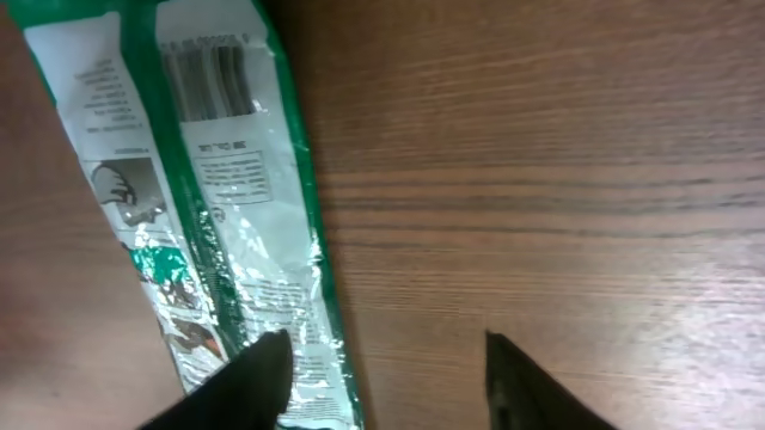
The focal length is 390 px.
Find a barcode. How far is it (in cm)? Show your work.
Pixel: (203, 67)
Endpoints: (201, 46), (214, 118)
Span in the image = √((214 − 201)² + (118 − 46)²) = 73 px
Physical span ≈ 2.8 cm
Depth = focal length × physical span ÷ span in the image = 390 × 2.8 ÷ 73 = 15.0 cm
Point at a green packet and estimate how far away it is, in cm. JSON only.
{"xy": [165, 72], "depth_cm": 16.0}
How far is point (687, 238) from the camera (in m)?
0.141
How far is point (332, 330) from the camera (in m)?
0.200
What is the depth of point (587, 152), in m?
0.140
